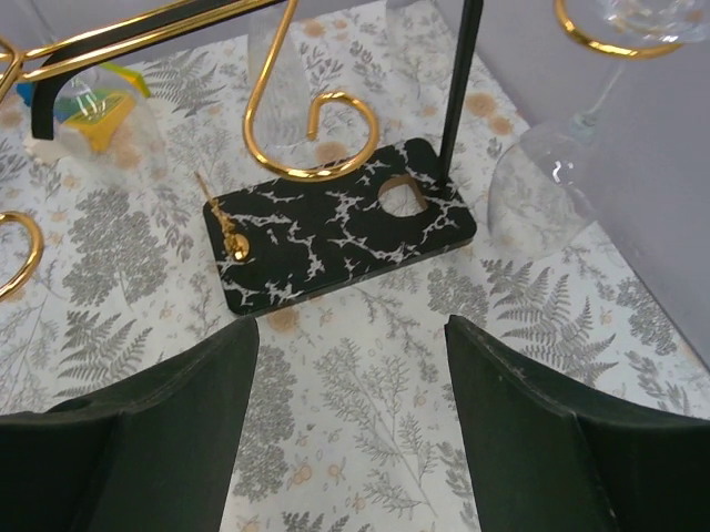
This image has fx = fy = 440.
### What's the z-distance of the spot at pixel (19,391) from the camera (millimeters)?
The camera is 397mm from the spot at pixel (19,391).

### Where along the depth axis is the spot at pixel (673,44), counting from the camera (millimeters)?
It's roughly 172mm from the lens.

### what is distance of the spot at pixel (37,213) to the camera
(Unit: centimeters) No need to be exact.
Looks like 48cm.

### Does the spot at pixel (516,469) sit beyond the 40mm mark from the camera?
yes

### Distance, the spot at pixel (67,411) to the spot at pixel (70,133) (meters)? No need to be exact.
It comes to 0.54m.

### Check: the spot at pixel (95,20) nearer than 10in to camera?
no

